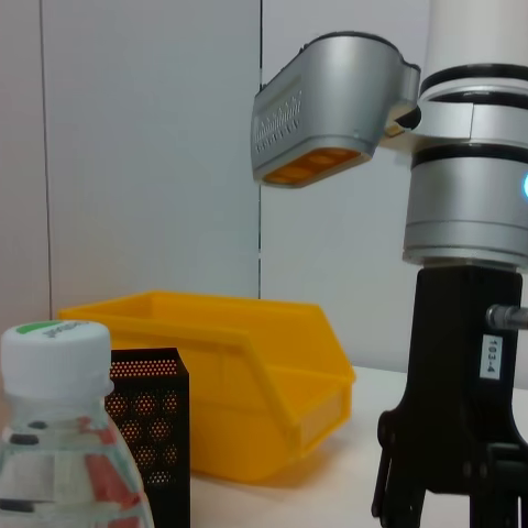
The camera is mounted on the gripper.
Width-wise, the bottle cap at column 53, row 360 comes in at 1.2in.
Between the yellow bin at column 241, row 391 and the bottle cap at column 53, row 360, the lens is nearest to the bottle cap.
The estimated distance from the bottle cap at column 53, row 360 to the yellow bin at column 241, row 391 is 12.4in.
